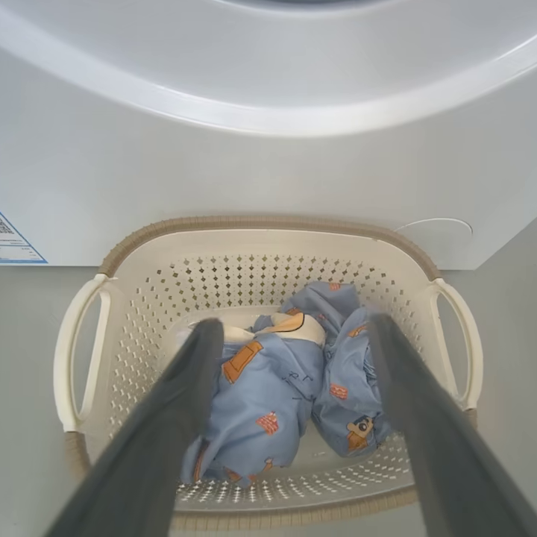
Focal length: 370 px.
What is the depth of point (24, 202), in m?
0.293
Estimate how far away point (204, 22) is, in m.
0.204
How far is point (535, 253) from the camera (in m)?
0.542
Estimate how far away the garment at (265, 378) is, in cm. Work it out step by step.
Physical size ≈ 13.3 cm
Edges: (233, 480), (286, 315)
Apparent size = √((286 - 233)² + (480 - 315)²) = 173 px
Distance = focal length × physical size / apparent size = 370 × 13.3 / 173 = 28.4 cm
